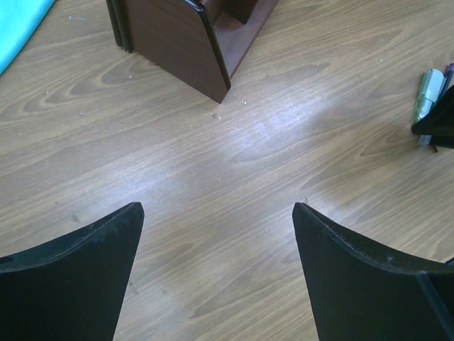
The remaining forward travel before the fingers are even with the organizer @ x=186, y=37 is 17 centimeters.
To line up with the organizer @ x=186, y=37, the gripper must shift left.
